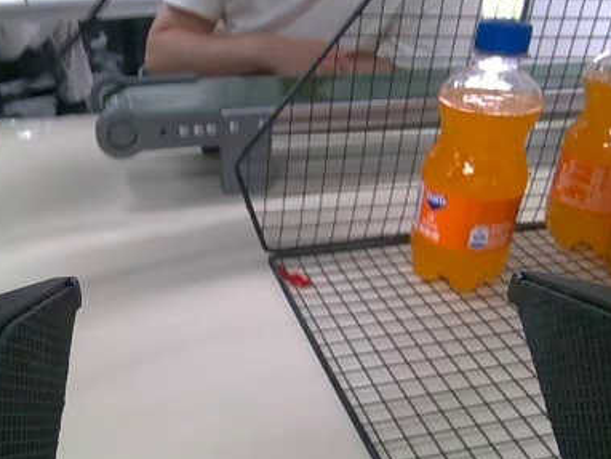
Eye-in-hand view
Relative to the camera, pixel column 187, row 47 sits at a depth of 38.8 inches.
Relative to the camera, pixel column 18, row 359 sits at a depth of 2.8 inches.
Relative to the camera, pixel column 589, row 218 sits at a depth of 18.1 inches.
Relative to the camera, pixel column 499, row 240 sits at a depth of 15.9 inches.
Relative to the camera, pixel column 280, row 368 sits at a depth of 13.4 inches.
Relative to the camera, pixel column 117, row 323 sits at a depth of 14.3 inches.
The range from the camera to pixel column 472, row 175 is 15.2 inches.
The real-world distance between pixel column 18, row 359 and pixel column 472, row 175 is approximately 13.6 inches.
